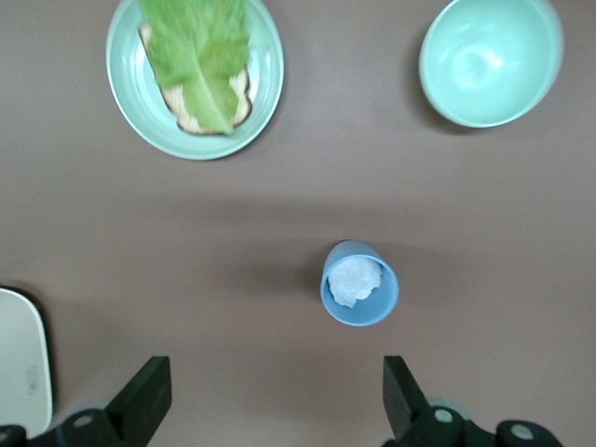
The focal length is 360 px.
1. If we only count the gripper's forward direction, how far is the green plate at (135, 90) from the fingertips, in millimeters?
about 275 mm
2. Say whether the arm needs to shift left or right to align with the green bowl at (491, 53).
right
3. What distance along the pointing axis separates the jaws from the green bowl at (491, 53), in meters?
about 0.257 m
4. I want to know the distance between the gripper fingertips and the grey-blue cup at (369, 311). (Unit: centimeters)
about 25.6 cm
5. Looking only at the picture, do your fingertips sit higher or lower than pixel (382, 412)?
higher
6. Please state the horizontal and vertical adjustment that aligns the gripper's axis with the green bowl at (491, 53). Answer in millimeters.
right by 222 mm, then up by 235 mm
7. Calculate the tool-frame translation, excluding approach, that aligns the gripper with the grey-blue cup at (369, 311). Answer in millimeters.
right by 86 mm, then down by 52 mm
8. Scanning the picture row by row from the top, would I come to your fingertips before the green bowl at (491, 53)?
no
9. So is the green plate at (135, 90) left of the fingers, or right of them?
left
